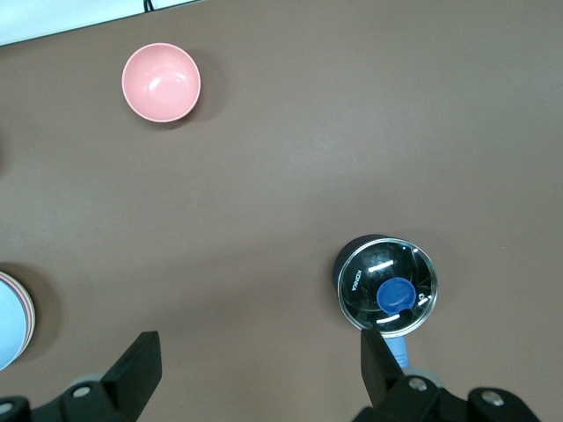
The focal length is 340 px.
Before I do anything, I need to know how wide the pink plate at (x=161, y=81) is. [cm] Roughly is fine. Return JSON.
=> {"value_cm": 13}
